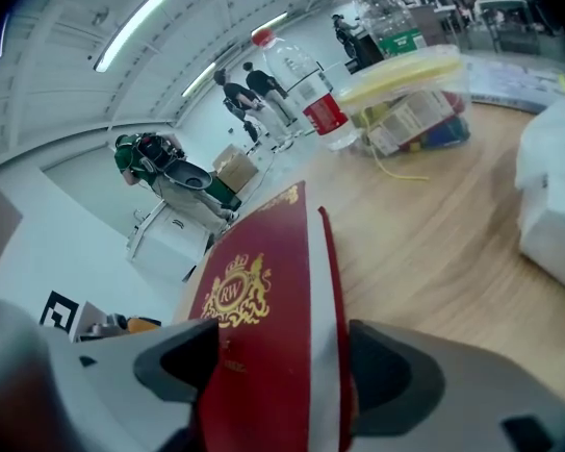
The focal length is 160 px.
Q: Compute the depth of the book located at [260, 284] in camera coordinates. No need to be exact.
A: roughly 0.1 m
Q: For this image, is point [168, 256] less than 3 m away from the camera? True or false?
A: true
Q: Relative to the camera, is point [183, 134] farther off than point [157, 148]? True or false?
A: true
Q: Depth reading at point [145, 323]? No need to be exact.
A: roughly 0.5 m
Q: Give me the depth of point [183, 276]. No need to be exact.
A: roughly 1.4 m
Q: Point [159, 123]: less than 1.7 m from camera? True or false?
A: false
Q: Calculate the distance from point [183, 276] to the book located at [260, 284]. No need to be exact.
A: roughly 1.7 m
